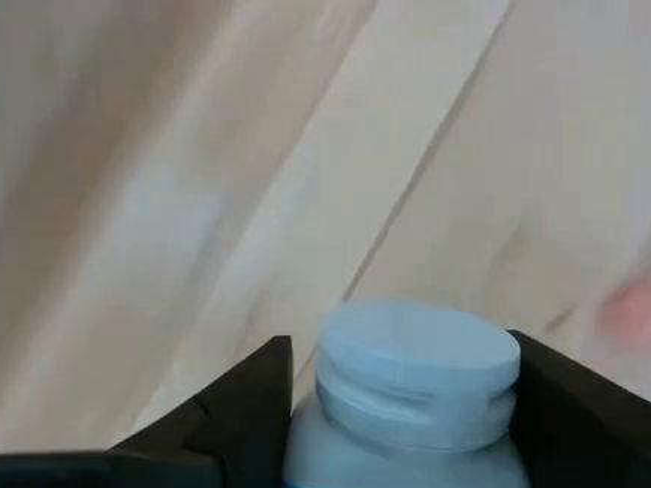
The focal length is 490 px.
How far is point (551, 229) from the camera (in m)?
0.19
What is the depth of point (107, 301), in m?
0.18
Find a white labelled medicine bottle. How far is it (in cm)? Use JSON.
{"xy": [406, 470], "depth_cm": 8.1}
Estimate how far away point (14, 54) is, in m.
0.18
